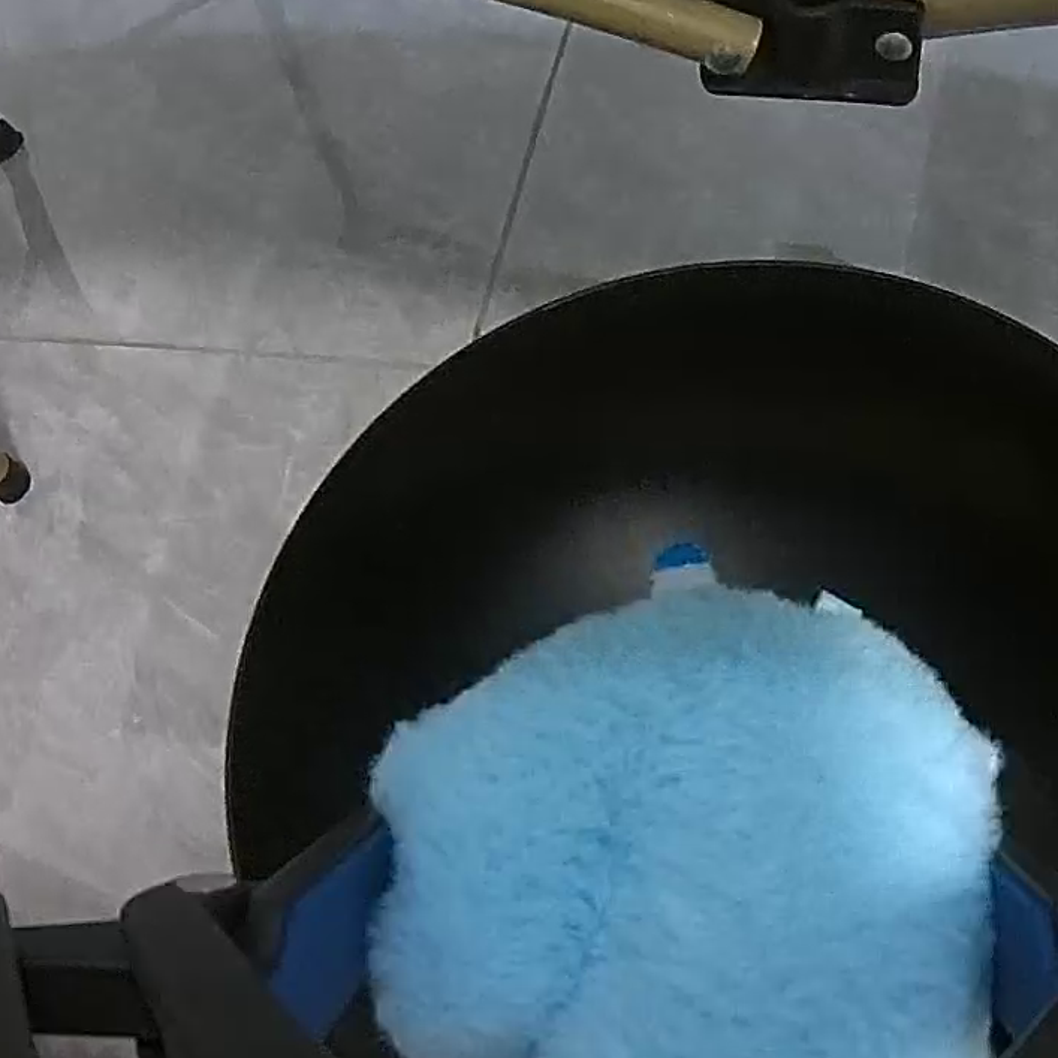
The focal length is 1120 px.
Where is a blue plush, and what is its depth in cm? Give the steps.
Position in the image: (699, 843)
Endpoints: (395, 854), (988, 878)
Span in pixels = √((988 − 395)² + (878 − 854)²) = 593 px
Actual span ≈ 6.9 cm
Depth = focal length × actual span ÷ span in pixels = 1120 × 6.9 ÷ 593 = 13.0 cm
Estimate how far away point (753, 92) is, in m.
0.235
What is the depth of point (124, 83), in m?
0.668
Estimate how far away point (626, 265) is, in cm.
58.4
